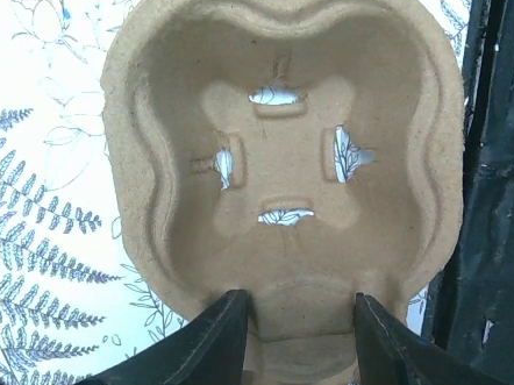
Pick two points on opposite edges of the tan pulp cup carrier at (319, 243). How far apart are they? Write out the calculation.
Physical size ≈ 10.3 cm
Endpoints: (125, 243), (455, 243)
Size in pixels = 455 - 125 = 330 px
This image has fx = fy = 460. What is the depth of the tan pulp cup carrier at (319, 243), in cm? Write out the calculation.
Distance from the camera = focal length * physical size / size in pixels = 460 * 10.3 / 330 = 14.4 cm
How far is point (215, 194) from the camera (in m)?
0.170
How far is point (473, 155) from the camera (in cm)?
19.1
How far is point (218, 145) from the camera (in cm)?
16.9
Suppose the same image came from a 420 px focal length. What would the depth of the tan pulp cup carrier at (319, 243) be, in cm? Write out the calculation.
Distance from the camera = focal length * physical size / size in pixels = 420 * 10.3 / 330 = 13.1 cm
